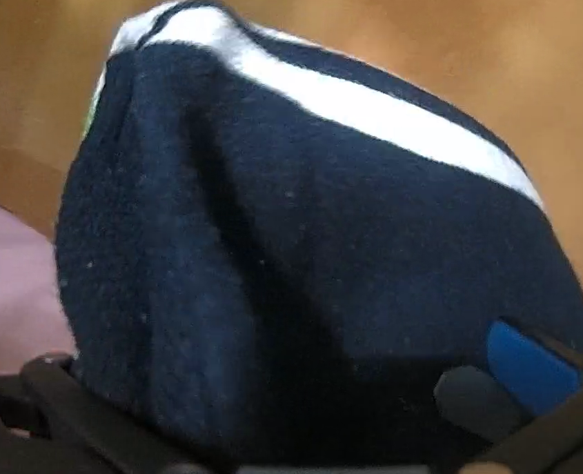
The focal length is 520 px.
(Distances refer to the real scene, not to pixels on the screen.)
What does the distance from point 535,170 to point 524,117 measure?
4.2 centimetres

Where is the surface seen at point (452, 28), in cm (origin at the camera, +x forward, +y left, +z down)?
(28.4, -9.7, -12.6)

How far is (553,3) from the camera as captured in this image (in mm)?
264

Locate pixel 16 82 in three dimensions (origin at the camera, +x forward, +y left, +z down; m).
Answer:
(0.318, 0.197, -0.105)

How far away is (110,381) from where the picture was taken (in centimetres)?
8.7

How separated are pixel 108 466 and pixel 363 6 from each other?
28.5cm

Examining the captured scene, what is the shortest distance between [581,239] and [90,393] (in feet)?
1.236

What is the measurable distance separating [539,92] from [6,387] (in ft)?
1.069

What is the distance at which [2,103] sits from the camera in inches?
12.77

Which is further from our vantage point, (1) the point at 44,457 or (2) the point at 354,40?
(2) the point at 354,40

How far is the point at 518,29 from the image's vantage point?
0.277 m

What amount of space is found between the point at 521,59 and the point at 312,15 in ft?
0.442

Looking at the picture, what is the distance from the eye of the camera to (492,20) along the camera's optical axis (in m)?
0.277

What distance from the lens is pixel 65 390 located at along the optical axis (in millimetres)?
84

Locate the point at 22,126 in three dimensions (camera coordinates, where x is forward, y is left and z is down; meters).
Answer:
(0.333, 0.197, -0.077)

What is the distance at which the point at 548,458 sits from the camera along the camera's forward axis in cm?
6.2

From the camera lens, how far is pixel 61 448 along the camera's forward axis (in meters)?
0.065

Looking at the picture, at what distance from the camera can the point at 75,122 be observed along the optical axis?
1.092ft

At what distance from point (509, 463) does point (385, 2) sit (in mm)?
279
